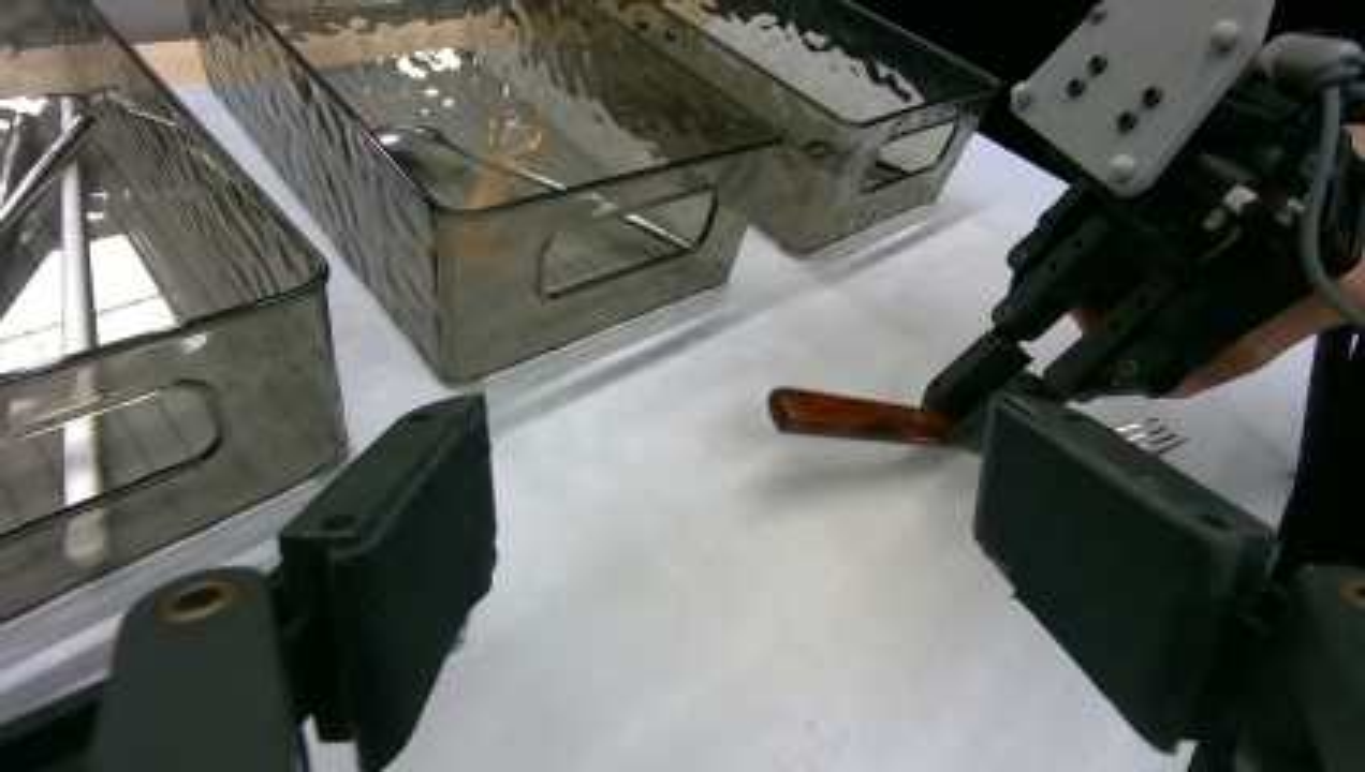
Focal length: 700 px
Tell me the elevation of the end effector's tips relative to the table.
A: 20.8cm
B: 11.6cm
B: 11.6cm
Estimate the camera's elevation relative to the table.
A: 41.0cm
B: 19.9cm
B: 19.9cm
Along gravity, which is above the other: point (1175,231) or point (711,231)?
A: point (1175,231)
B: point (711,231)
A: point (1175,231)
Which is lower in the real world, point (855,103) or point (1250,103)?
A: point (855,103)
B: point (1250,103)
A: point (855,103)
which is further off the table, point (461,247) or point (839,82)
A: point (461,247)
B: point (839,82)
A: point (461,247)
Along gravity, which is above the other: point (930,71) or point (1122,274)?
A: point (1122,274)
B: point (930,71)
A: point (1122,274)
